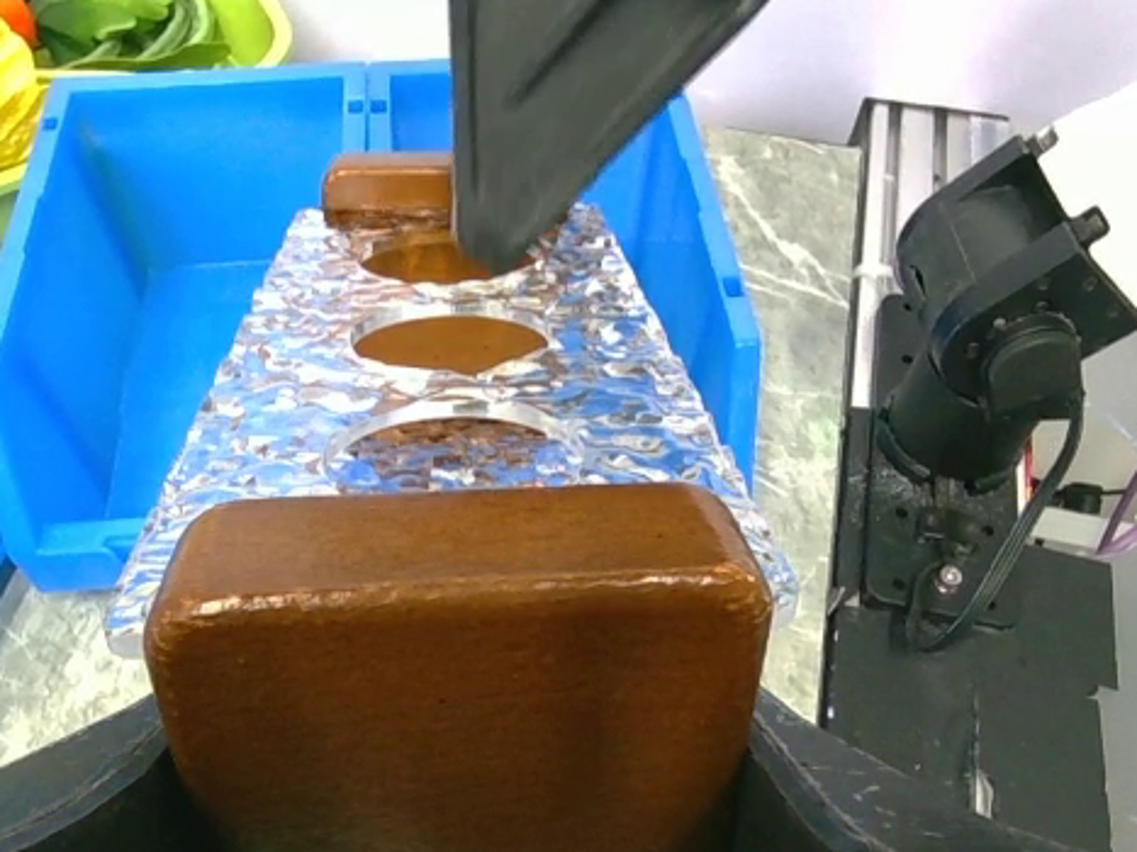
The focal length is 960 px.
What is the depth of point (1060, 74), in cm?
59.6
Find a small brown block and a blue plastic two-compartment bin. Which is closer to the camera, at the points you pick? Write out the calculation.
Small brown block: pixel (458, 714), depth ≈ 9.4 cm
Blue plastic two-compartment bin: pixel (166, 183), depth ≈ 49.7 cm
Comparison: 9.4 < 49.7
Answer: small brown block
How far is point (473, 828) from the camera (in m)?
0.102
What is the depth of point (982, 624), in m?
0.423
